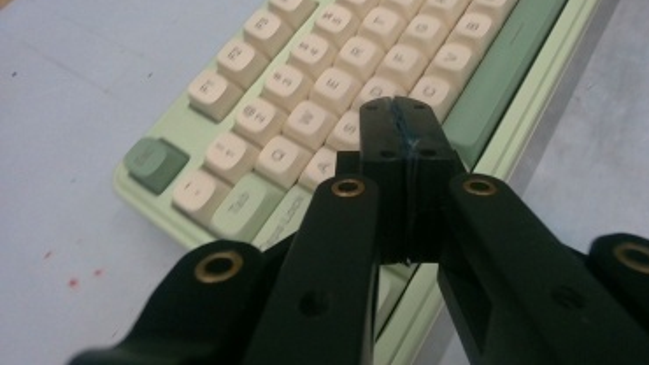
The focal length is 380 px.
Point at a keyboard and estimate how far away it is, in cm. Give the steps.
Location: (442, 25)
Edge pixels: (135, 142), (593, 8)
Size in the image = √((593 - 135)² + (142 - 8)²) = 477 px
Physical size ≈ 20.3 cm
Depth = focal length × physical size / size in the image = 380 × 20.3 / 477 = 16.2 cm
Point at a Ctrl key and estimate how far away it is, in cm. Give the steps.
Location: (156, 160)
Edge pixels: (137, 181), (168, 143)
Size in the image = √((168 - 137)² + (181 - 143)²) = 49 px
Physical size ≈ 1.9 cm
Depth = focal length × physical size / size in the image = 380 × 1.9 / 49 = 14.7 cm
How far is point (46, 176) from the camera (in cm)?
20.6
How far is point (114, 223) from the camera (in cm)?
18.5
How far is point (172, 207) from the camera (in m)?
0.15
